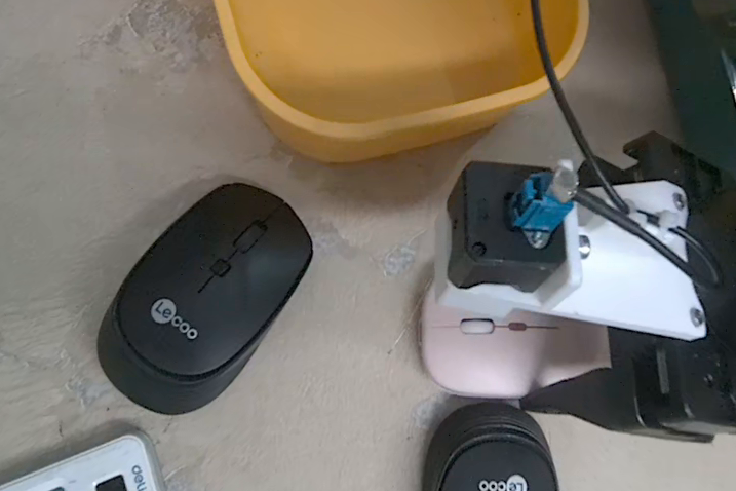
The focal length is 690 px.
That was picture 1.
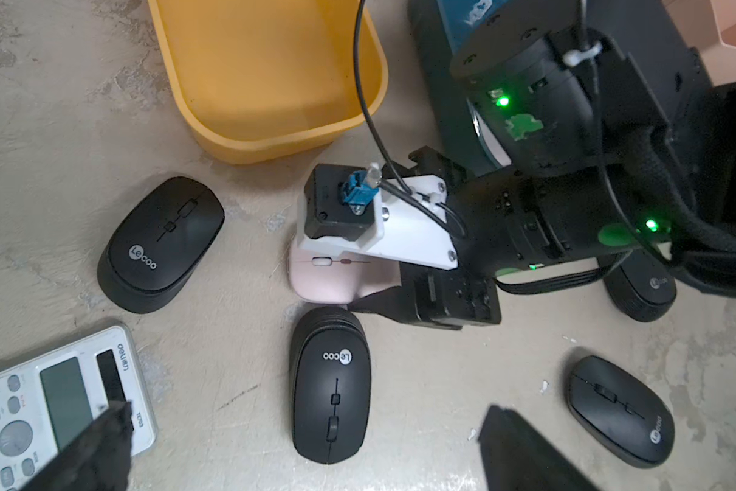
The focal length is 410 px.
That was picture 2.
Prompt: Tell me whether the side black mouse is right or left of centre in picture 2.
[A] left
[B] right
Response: [A] left

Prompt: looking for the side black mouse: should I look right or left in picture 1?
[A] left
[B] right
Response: [A] left

